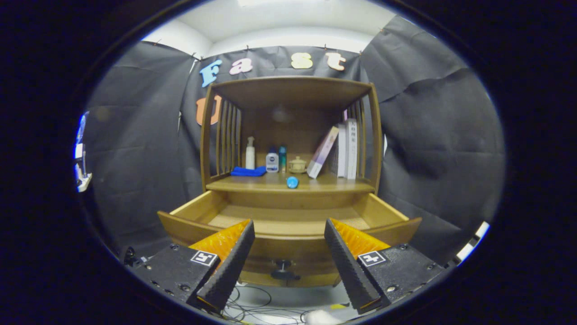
What's the camera depth reading for the point at (220,253)?
around 2.9 inches
Is the point at (257,68) farther from the camera than the point at (221,189)?
yes
whether the point at (389,210) is farther from the viewer than the point at (247,151)
no
camera to the point at (304,90) longer than camera to the point at (233,254)?
yes
What is the true 3D distance from the point at (257,68) to the point at (247,151)?
around 40.7 inches
